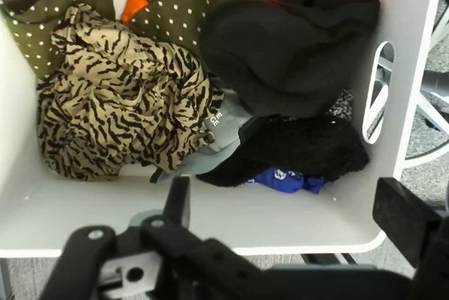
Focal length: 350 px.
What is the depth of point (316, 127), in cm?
37.5
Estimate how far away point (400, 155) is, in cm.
31.2
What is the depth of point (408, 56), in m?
0.296
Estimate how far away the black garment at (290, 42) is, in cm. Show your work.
Real size ~ 14.5 cm
Endpoints: (223, 5), (350, 76)
Size in the image = sqrt((350 - 223)**2 + (76 - 5)**2) = 145 px
Distance from the camera = focal length * real size / size in the image = 350 * 14.5 / 145 = 35.0 cm
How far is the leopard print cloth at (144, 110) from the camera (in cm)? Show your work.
Real size ~ 19.1 cm
Endpoints: (42, 81), (205, 127)
Size in the image = sqrt((205 - 42)**2 + (127 - 81)**2) = 169 px
Distance from the camera = focal length * real size / size in the image = 350 * 19.1 / 169 = 39.6 cm
